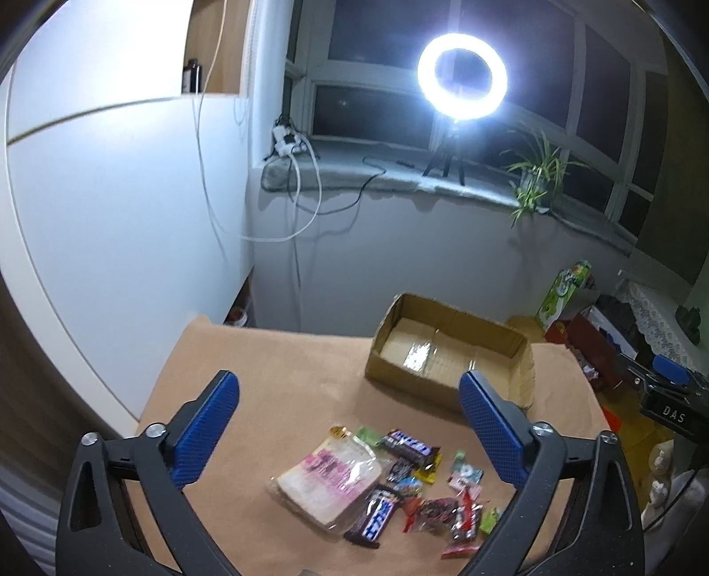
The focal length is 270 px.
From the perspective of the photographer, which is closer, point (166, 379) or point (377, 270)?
point (166, 379)

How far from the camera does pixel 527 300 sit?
2.969 feet

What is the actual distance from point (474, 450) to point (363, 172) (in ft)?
2.17

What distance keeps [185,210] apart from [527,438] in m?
0.51

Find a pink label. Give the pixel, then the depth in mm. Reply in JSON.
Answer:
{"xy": [330, 481], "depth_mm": 238}

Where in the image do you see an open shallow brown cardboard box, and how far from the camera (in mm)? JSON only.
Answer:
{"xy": [448, 350], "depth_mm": 453}

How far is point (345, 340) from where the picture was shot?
18.06 inches

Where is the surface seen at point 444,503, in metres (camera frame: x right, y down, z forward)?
(0.103, 0.228, 0.218)

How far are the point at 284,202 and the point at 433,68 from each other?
575mm

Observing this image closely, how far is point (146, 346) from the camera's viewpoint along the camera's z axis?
12.38 inches

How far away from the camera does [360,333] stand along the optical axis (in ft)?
3.32

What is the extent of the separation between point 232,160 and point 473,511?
78.8cm

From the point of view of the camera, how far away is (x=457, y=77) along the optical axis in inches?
21.56

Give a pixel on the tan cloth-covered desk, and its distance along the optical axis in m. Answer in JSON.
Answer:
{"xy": [275, 368], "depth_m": 0.393}

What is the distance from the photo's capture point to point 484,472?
27.7cm

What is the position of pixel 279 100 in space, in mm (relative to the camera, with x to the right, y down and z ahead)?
(-243, -670, 746)

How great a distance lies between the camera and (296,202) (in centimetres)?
71.5

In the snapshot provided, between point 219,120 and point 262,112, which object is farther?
point 262,112

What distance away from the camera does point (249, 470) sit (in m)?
0.26

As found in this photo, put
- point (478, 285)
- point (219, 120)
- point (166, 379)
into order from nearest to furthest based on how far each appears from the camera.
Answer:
point (166, 379) → point (219, 120) → point (478, 285)
